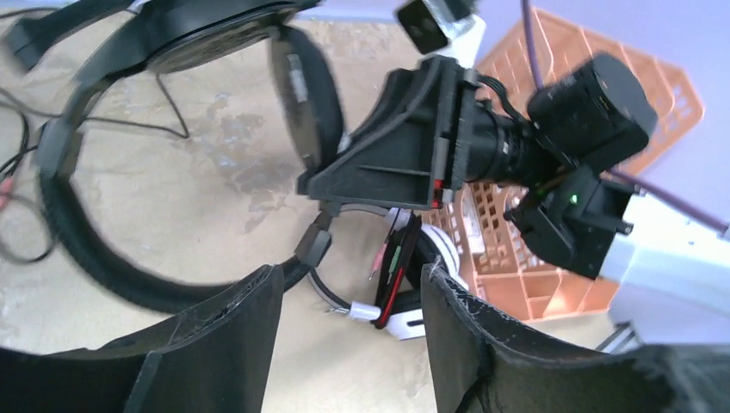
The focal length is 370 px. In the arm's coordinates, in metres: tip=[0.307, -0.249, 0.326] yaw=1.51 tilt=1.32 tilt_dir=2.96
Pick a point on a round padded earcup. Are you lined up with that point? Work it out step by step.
Round padded earcup: at (300, 68)
Where the gripper would land if lowered vertically: (241, 348)
Gap right in the picture ≈ -0.027 m, after correcting for the viewing angle (in raw pixels, the point is right of the landing spot)
Gap up in the picture ≈ 0.114 m
Picture right, in the arm's axes = (cos(yaw), sin(yaw)) = (cos(1.51), sin(1.51)) = (0.061, 0.998)
Picture up, in the arm's axes = (-sin(yaw), cos(yaw)) = (-0.998, 0.061)
Move = gap right * picture right + gap up * picture up = -0.027 * (0.061, 0.998) + 0.114 * (-0.998, 0.061) = (-0.115, -0.020) m
New position = tip + move = (0.307, -0.249) + (-0.115, -0.020) = (0.192, -0.269) m
Length of the move = sqrt((-0.115)^2 + (-0.020)^2) = 0.117 m
Lined up (within 0.02 m)? 0.117 >= 0.02, so no
